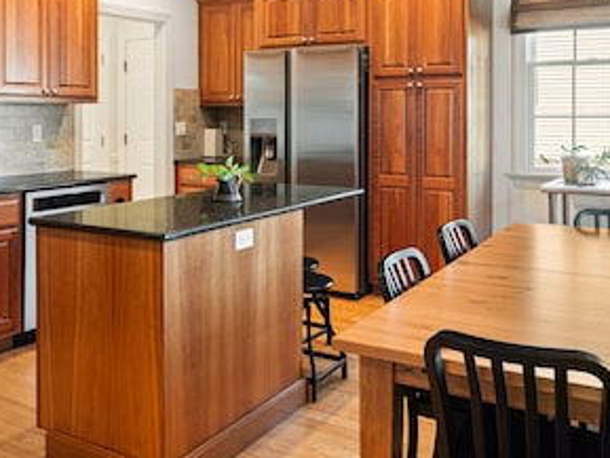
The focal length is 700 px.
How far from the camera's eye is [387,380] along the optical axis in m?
1.81

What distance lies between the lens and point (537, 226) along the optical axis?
3.66 meters

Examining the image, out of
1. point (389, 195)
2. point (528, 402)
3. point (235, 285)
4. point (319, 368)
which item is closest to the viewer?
point (528, 402)

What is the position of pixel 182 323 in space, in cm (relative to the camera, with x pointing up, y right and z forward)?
(-34, -44, 255)

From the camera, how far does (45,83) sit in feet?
14.3

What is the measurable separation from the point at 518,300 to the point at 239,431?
130 cm

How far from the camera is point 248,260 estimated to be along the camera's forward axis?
291cm

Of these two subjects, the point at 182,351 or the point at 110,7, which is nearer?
the point at 182,351

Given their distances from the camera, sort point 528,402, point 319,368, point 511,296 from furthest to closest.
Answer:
point 319,368 > point 511,296 > point 528,402

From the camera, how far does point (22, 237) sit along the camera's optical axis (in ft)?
13.1

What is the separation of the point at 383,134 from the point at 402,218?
2.07ft

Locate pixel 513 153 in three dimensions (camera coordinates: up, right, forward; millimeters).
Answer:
(577, 1553, 5285)

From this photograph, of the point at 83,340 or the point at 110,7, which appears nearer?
the point at 83,340

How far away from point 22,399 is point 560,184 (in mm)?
3486

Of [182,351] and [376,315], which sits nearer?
[376,315]

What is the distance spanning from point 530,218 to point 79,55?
3425 mm

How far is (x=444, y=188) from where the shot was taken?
4956 mm

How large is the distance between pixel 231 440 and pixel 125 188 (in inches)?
90.0

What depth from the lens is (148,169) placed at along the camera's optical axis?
600cm

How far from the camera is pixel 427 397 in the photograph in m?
2.18

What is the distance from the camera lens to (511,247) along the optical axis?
3.09m

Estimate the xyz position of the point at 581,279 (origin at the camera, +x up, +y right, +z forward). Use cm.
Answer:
(-17, 96, 251)

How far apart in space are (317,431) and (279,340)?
16.3 inches
